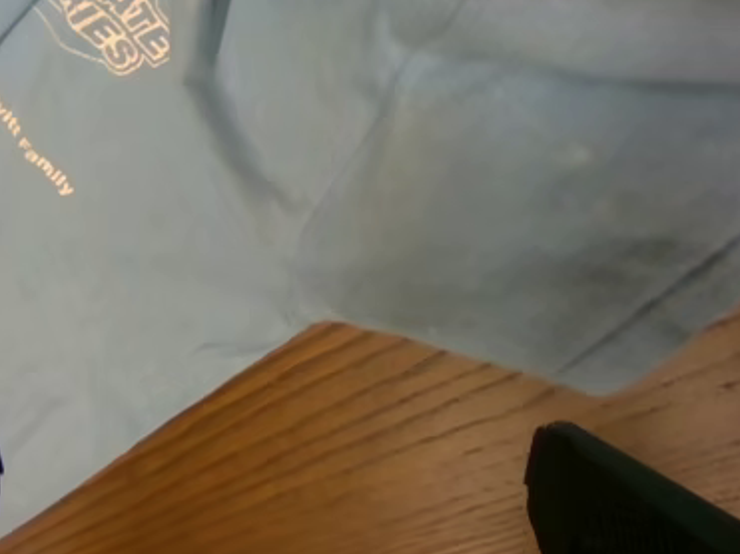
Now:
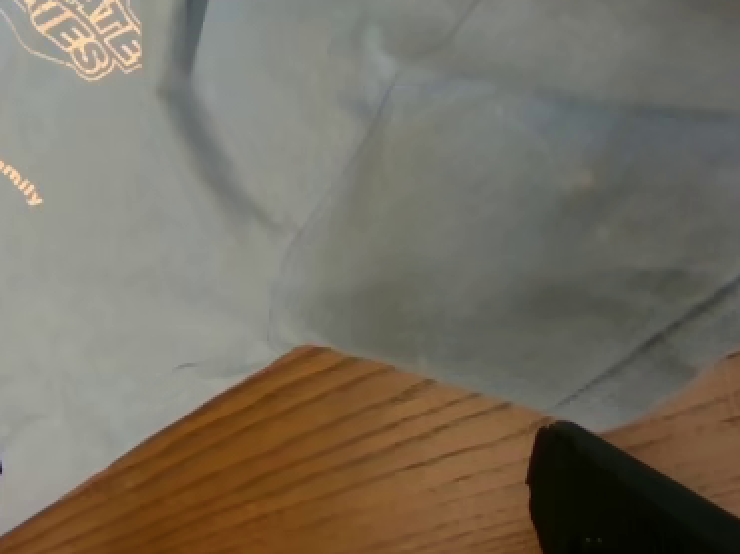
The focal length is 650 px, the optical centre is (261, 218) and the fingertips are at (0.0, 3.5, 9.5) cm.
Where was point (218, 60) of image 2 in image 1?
[240, 51]
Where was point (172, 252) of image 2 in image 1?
[195, 235]
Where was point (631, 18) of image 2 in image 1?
[616, 0]
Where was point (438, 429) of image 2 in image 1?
[449, 402]
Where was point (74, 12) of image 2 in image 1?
[107, 12]
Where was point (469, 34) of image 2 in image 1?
[471, 18]
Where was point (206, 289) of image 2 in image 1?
[227, 271]
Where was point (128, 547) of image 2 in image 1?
[149, 531]
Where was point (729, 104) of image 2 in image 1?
[709, 76]
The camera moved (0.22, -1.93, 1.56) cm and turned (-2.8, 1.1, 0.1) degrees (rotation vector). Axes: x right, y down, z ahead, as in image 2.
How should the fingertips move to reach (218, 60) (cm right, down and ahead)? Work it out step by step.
Same point in image 1: (240, 51)
Lens distortion: small
Corrected for the turn = (240, 51) rotated by (2.8, -1.1, -0.1) degrees = (227, 17)
Disparity in y = 17 − 60 = -43 px
Pixels from centre = 17 − 218 = -201 px
Depth = (focal length × move down − pixels from centre × move ahead) ÷ disparity = (650 × (-1.93) − (-201) × 1.56) ÷ (-43) = (-1254.5 − (-313.56)) ÷ (-43) = -940.94 ÷ (-43) = 21.9 cm
Right of the camera = (x − centre x) × depth ÷ focal length = (218 − 261) × 21.9 ÷ 650 = -1.4 cm
Down from the camera = (y − centre y) × depth ÷ focal length = (60 − 218) × 21.9 ÷ 650 = -5.3 cm
Offset = (right, down, depth) − fingertips = (-1.4, -5.3, 21.9) − (0.0, 3.5, 9.5) = (-1.4, -8.8, 12.4) cm
Between the fingers? no
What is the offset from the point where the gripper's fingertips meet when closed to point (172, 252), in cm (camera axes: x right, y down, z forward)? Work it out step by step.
Same point in image 1: (195, 235)
Lens distortion: small
Corrected for the turn = (195, 235) rotated by (2.8, -1.1, -0.1) degrees = (182, 203)
Disparity in y = 203 − 252 = -49 px
Pixels from centre = 203 − 218 = -15 px
Depth = (focal length × move down − pixels from centre × move ahead) ÷ disparity = (650 × (-1.93) − (-15) × 1.56) ÷ (-49) = (-1254.5 − (-23.4)) ÷ (-49) = -1231.1 ÷ (-49) = 25.1 cm
Right of the camera = (x − centre x) × depth ÷ focal length = (172 − 261) × 25.1 ÷ 650 = -3.4 cm
Down from the camera = (y − centre y) × depth ÷ focal length = (252 − 218) × 25.1 ÷ 650 = 1.3 cm
Offset = (right, down, depth) − fingertips = (-3.4, 1.3, 25.1) − (0.0, 3.5, 9.5) = (-3.4, -2.2, 15.6) cm
Between the fingers? no
